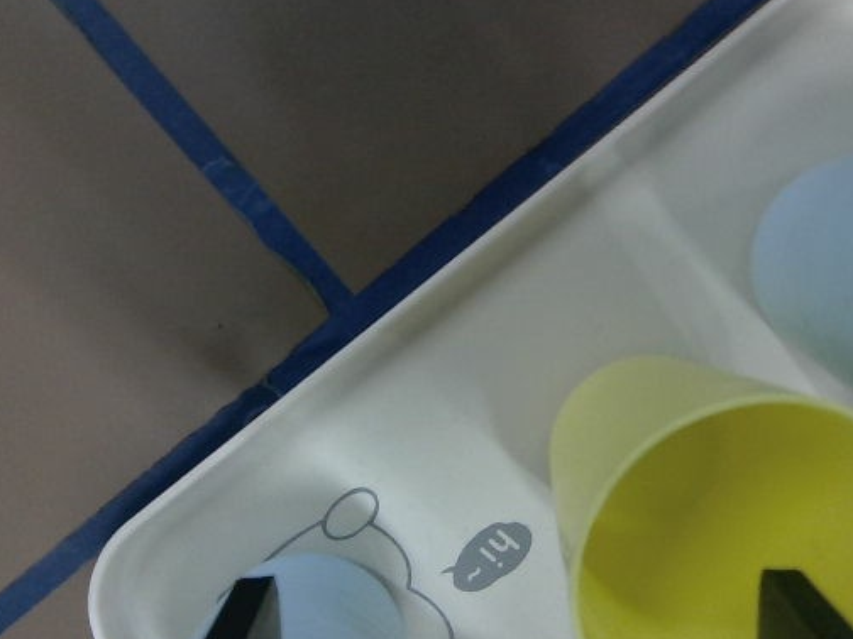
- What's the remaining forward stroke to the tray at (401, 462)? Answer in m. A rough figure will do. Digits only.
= 0.07
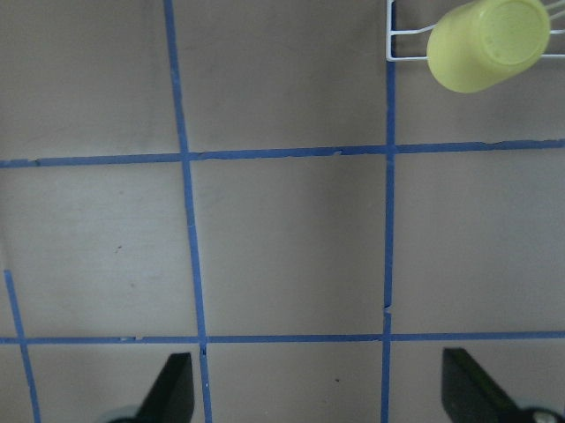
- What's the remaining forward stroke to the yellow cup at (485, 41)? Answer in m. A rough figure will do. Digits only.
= 0.15
